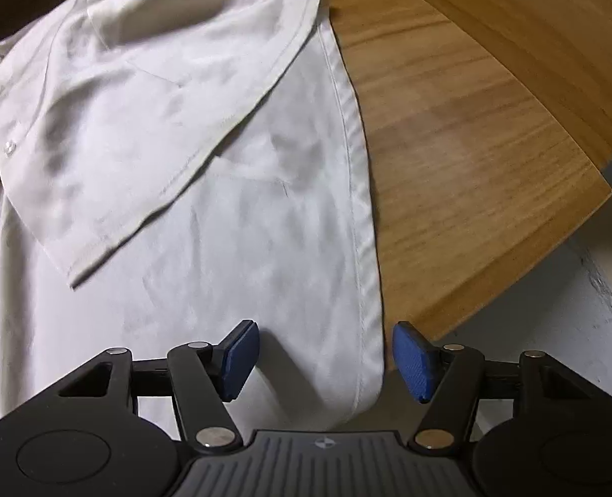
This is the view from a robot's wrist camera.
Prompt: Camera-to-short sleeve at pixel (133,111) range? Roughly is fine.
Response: I'd say 22 cm.

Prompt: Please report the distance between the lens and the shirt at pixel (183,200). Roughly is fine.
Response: It's roughly 19 cm from the lens.

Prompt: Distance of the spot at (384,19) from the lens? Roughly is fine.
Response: About 26 cm from the camera.

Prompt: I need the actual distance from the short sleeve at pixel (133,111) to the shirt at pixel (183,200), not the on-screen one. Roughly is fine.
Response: approx 8 cm

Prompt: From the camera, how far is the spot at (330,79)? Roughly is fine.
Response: Looks like 22 cm.

